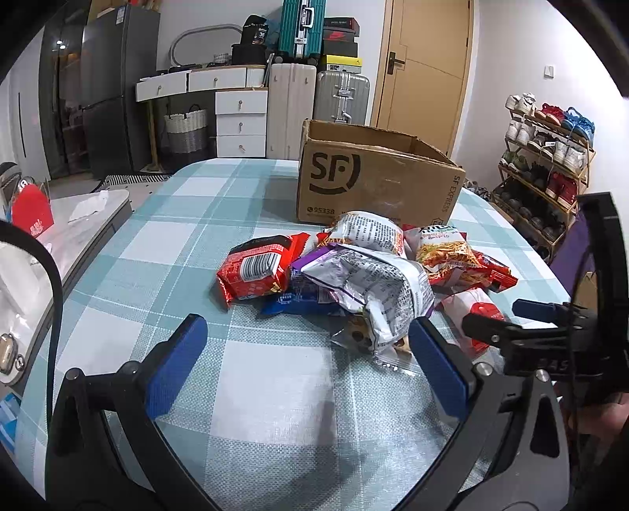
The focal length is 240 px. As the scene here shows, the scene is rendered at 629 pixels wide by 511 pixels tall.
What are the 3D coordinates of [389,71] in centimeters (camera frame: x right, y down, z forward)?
(87.3, -193.8, 202.1)

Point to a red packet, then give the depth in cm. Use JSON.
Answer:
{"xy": [256, 271], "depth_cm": 19.4}

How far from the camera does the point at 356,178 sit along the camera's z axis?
288 millimetres

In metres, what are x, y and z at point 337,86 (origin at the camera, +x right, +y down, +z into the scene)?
(0.209, -1.244, 1.549)

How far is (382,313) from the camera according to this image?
0.16 meters

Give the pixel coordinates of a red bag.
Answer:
(30, 211)

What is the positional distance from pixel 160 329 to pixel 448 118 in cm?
333.5

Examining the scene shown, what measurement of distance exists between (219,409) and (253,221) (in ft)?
0.81

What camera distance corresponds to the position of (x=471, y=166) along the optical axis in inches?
97.82

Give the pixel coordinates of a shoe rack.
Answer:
(549, 165)

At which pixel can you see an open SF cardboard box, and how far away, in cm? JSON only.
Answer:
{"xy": [374, 185], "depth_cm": 29.2}

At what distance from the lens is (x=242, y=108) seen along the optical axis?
1.61 metres

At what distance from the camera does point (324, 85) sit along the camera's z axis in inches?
60.96

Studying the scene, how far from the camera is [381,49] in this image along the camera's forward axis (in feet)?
6.08

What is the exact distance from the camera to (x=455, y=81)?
202.7cm

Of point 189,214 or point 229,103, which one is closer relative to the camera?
point 189,214

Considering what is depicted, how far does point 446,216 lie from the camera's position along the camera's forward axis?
314 millimetres

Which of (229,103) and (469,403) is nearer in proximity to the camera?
(469,403)

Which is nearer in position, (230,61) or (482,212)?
(482,212)

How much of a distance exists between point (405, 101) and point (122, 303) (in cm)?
297.7

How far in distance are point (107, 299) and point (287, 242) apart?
0.673 ft

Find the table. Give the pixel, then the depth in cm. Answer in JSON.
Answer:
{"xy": [157, 243], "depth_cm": 26.9}
